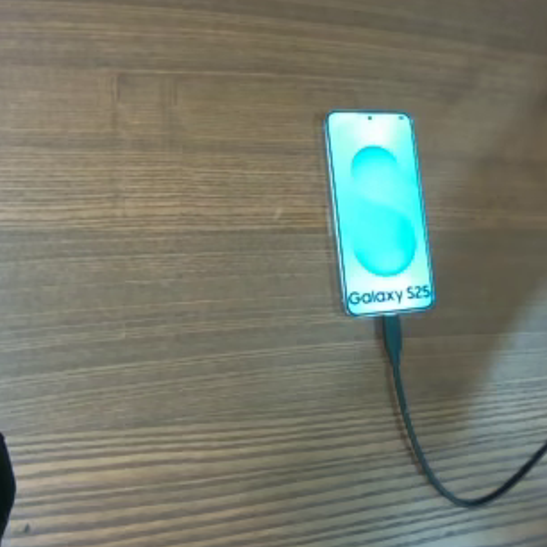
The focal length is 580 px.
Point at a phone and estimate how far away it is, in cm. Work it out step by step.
Location: (374, 165)
Endpoints: (367, 111), (390, 314)
Apparent span = √((390 − 367)² + (314 − 111)²) = 204 px
True span ≈ 14.6 cm
Distance = focal length × true span ÷ apparent span = 580 × 14.6 ÷ 204 = 41.5 cm
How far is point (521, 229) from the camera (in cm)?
46.5
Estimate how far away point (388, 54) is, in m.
0.444
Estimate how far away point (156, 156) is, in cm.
37.2
